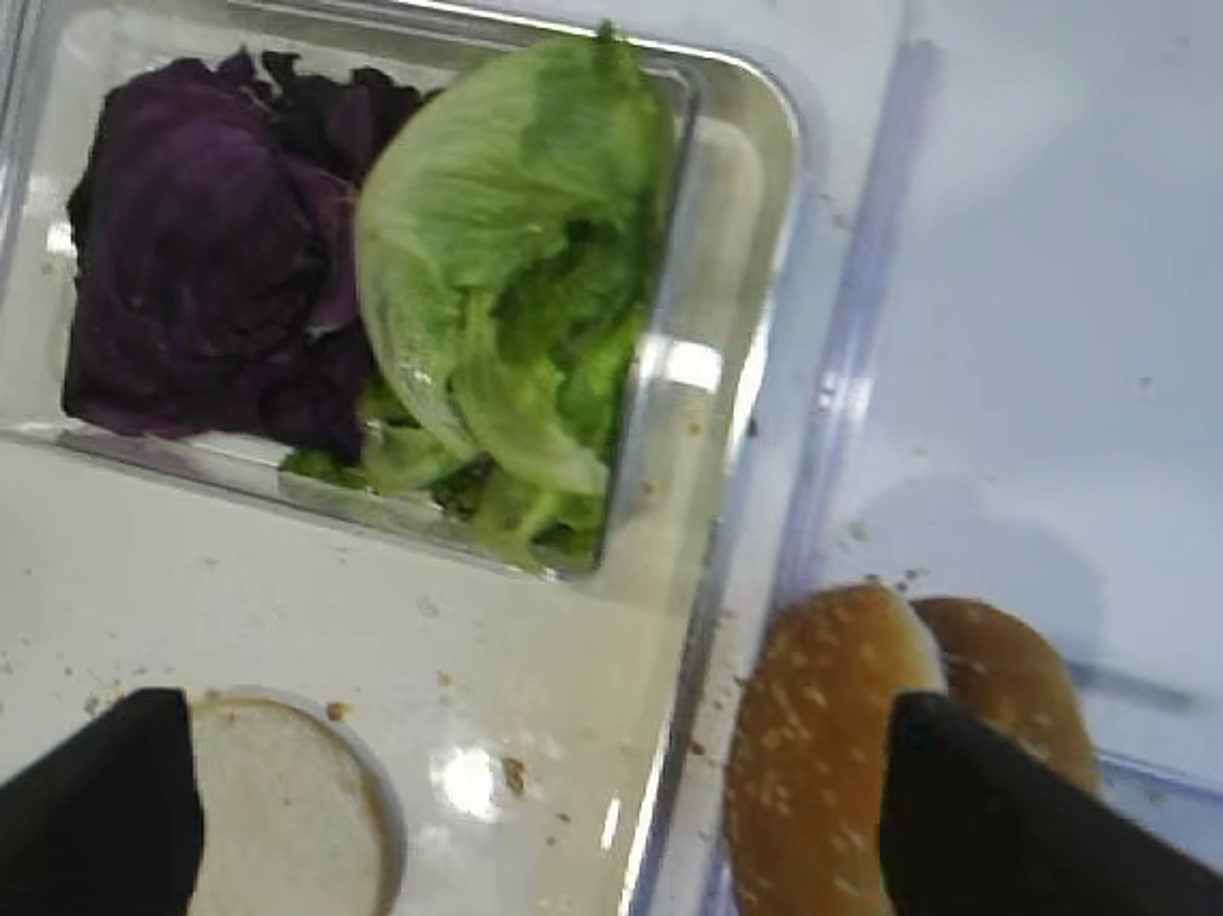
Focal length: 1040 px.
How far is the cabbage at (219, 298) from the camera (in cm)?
29.7
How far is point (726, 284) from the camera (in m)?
0.31
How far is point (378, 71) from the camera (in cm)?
30.2
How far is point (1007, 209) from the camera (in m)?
0.30
